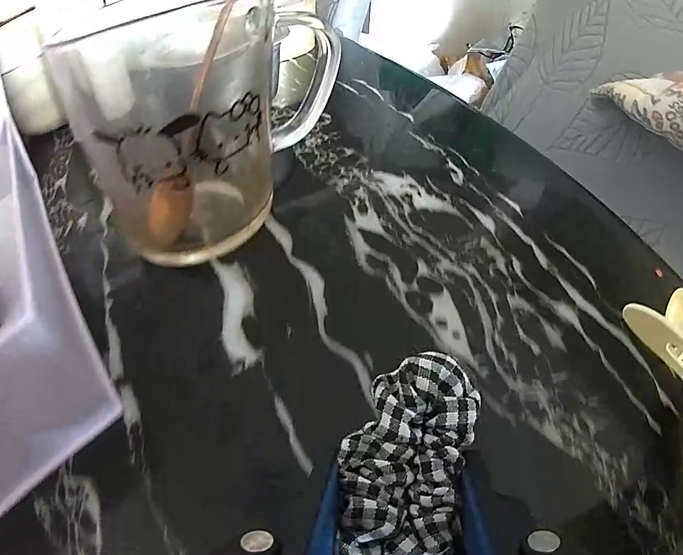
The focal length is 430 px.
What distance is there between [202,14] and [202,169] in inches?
2.21

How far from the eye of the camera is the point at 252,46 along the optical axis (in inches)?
4.95

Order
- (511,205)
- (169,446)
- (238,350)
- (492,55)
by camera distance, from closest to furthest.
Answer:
1. (169,446)
2. (238,350)
3. (511,205)
4. (492,55)

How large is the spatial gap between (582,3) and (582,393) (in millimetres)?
412

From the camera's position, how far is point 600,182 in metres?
0.345

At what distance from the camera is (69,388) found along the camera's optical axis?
0.372 feet

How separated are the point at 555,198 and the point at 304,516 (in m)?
0.209

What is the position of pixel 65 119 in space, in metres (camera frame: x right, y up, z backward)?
(-0.238, 0.145, -0.296)

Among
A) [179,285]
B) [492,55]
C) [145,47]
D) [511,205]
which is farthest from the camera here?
[492,55]

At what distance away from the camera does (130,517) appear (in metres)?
0.110

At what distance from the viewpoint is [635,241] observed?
0.197 metres

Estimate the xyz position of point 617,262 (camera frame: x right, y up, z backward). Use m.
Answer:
(0.137, 0.013, -0.184)

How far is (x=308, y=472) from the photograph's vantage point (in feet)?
0.400

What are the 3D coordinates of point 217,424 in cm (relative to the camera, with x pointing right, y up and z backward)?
(-4.3, -4.7, -13.3)

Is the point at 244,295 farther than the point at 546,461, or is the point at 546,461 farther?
the point at 244,295

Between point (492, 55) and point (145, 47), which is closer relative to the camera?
point (145, 47)

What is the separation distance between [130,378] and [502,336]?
5.63 inches

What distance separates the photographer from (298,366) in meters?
0.147

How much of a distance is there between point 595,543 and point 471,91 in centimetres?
175.6

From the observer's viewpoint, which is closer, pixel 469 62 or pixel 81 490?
pixel 81 490

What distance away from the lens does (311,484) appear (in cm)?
9.3

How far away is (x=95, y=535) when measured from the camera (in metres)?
0.105

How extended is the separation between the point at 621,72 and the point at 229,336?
409 mm
